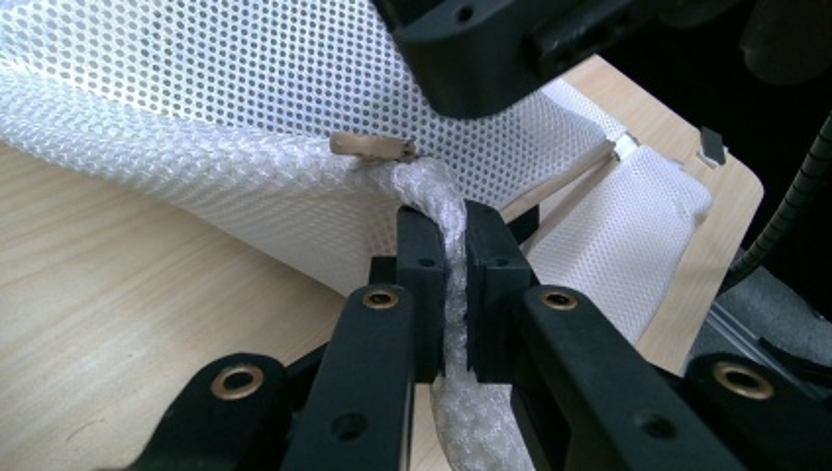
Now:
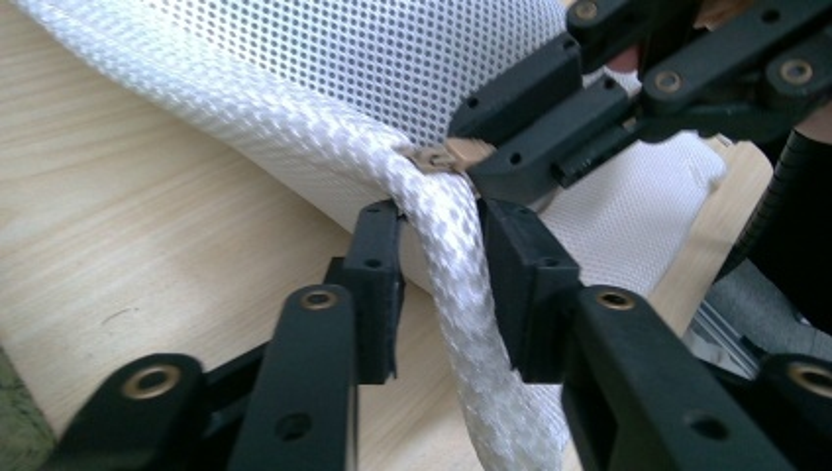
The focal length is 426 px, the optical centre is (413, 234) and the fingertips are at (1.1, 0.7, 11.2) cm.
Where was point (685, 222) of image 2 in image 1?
[671, 262]
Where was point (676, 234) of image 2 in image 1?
[660, 276]
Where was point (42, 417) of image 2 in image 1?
out of view
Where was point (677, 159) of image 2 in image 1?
[660, 194]
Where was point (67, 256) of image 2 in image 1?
[30, 371]
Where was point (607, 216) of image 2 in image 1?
[587, 265]
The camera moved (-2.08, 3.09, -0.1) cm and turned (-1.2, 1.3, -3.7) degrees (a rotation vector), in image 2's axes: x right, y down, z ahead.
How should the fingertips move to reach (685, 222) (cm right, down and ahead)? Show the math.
In image 1: (671, 262)
Lens distortion: small
Corrected for the turn = (671, 262) rotated by (1.2, -1.3, 3.7) degrees = (656, 269)
Disparity in y = 269 - 222 = 47 px
Pixels from centre = 269 - 234 = 35 px
Depth = (focal length × move down - pixels from centre × move ahead) / disparity = (426 × 3.09 - 35 × (-0.1)) / 47 = (1316.34 - (-3.5)) / 47 = 1319.84 / 47 = 28.1 cm
Right of the camera ≈ 18.1 cm
Down from the camera ≈ -0.8 cm
From the fingertips = (right, down, depth) - fingertips = (18.1, -0.8, 28.1) - (1.1, 0.7, 11.2) = (17.0, -1.5, 16.9) cm
If I closed now, would that point be between the fingertips? no
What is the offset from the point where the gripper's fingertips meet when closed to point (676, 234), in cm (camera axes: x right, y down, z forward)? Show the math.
In image 1: (660, 276)
Lens distortion: small
Corrected for the turn = (660, 276) rotated by (1.2, -1.3, 3.7) degrees = (644, 282)
Disparity in y = 282 - 234 = 48 px
Pixels from centre = 282 - 234 = 48 px
Depth = (focal length × move down - pixels from centre × move ahead) / disparity = (426 × 3.09 - 48 × (-0.1)) / 48 = (1316.34 - (-4.8)) / 48 = 1321.14 / 48 = 27.5 cm
Right of the camera = (x - centre x) × depth / focal length = (676 - 413) × 27.5 / 426 = 17.0 cm
Down from the camera = (y - centre y) × depth / focal length = (234 - 234) × 27.5 / 426 = 0.0 cm
From the fingertips = (right, down, depth) - fingertips = (17.0, 0.0, 27.5) - (1.1, 0.7, 11.2) = (15.9, -0.7, 16.3) cm
If I closed now, would that point be between the fingertips? no
